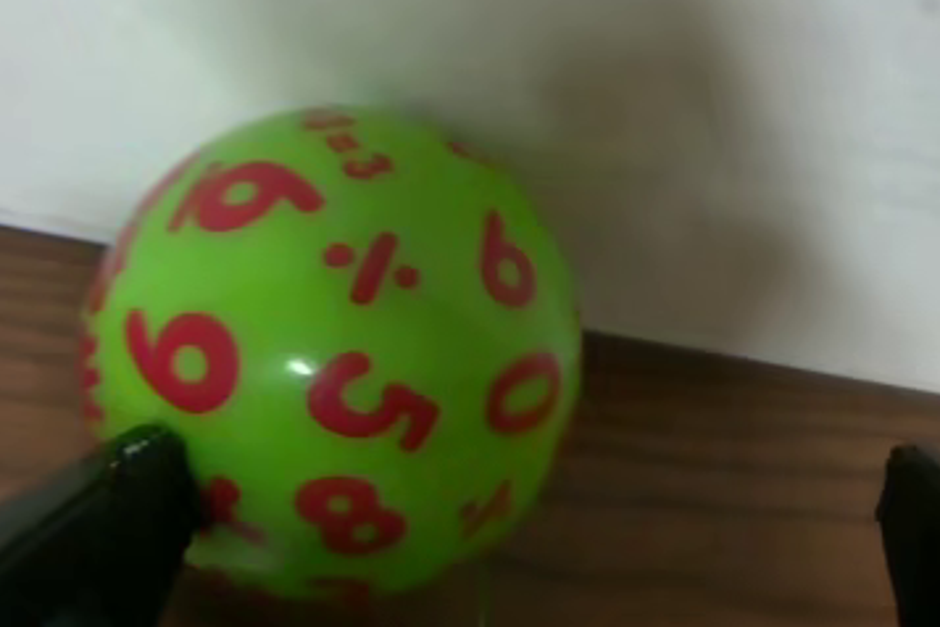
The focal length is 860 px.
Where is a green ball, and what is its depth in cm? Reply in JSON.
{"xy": [335, 314], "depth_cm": 9.2}
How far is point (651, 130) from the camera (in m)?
0.14
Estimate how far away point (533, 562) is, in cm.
16.0
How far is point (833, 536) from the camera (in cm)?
18.3
